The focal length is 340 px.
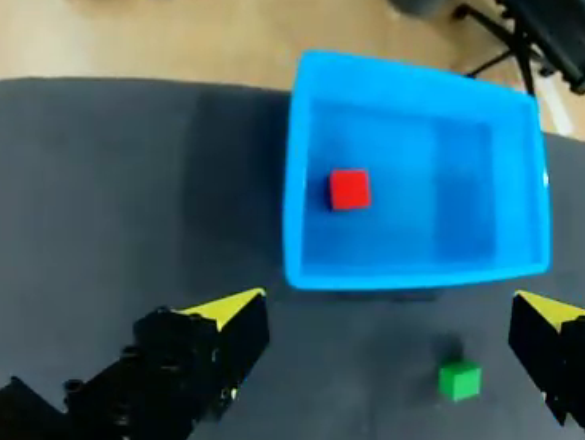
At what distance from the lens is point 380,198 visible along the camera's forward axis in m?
0.295

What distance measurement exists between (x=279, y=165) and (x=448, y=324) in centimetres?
22.1

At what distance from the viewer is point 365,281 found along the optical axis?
21.8cm

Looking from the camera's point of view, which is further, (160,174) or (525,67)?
(525,67)

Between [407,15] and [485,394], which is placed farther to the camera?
[407,15]

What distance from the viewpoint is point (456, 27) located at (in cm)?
111.3

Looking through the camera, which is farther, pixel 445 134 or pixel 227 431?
pixel 445 134

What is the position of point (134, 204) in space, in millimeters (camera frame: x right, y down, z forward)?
(-140, -8, 273)

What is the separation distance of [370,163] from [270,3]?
1.058m

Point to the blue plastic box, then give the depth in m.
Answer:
[415, 75], 0.233 m

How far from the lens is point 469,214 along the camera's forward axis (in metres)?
0.301

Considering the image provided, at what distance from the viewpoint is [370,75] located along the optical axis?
0.788 feet

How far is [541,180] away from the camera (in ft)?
0.781

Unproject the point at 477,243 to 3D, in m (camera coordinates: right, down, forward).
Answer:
(0.182, 0.028, 0.300)

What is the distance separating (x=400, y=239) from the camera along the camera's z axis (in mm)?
294

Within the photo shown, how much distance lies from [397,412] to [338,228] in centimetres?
19.3

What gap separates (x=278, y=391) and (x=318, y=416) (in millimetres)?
45

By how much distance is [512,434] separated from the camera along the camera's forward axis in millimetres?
293
